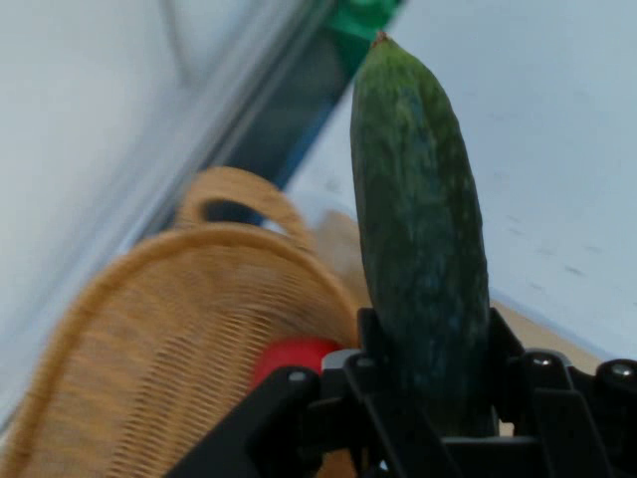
Q1. Which of these is closer to the viewer: the red fruit near (294,357) or the basket near (150,340)?
A1. red fruit

Q2. The surface at (451,400) or the surface at (6,337): which one is nearer the camera?
A2. surface at (451,400)

Q3. Say whether the cucumber near (423,250) sits closer to the lens than the surface at (262,85) does. Answer yes or no.
A3. yes

Q4. Estimate the camera's range to the surface at (459,162). In centimeters, please. A rough figure will do. Number only.
A4. 16

Q5. Which one is less deep in the scene, the surface at (174,28) or the surface at (583,436)?
A5. surface at (583,436)

